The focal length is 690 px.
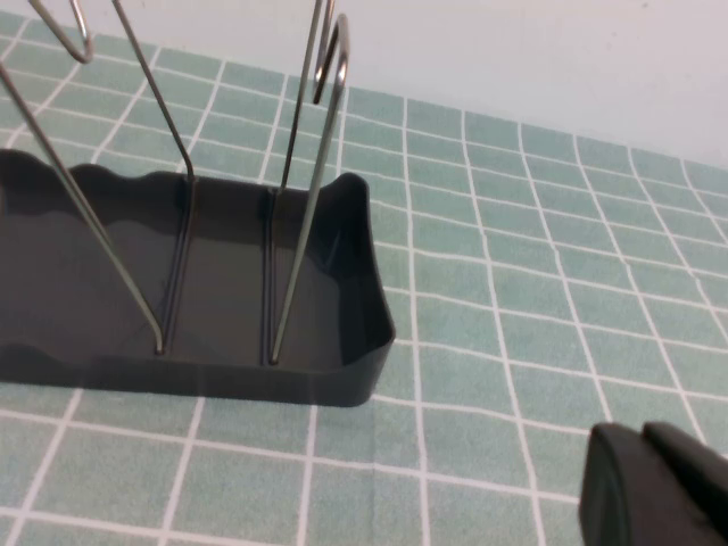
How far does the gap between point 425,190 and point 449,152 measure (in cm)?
6.1

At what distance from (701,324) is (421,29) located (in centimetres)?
28.8

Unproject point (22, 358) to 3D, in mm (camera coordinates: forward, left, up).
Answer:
(270, 132, -28)

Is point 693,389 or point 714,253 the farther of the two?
point 714,253

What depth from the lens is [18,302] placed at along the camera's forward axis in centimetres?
30.9

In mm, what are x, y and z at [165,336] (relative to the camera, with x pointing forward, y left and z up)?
(317, 90, -22)

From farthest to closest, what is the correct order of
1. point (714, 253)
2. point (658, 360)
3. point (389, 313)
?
point (714, 253) → point (658, 360) → point (389, 313)

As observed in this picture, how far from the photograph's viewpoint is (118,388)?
286mm

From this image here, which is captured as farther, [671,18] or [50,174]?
[671,18]

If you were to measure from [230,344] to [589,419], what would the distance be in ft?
0.59

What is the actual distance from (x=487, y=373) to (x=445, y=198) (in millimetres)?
152

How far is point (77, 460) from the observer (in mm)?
261

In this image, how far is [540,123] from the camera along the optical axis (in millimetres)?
573

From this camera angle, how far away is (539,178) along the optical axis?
512 mm

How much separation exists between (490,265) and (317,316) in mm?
125

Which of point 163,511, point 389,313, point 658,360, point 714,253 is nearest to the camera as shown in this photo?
point 163,511

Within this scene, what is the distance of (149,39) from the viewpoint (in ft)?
1.74

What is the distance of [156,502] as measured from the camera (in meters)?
0.26

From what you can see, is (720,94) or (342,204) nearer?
(342,204)

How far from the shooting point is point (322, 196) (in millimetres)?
389

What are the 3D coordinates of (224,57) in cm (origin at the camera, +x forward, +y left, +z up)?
(53.6, 10.6, 17.8)

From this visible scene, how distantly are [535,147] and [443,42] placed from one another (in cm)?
10.8

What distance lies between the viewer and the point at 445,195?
0.46 meters
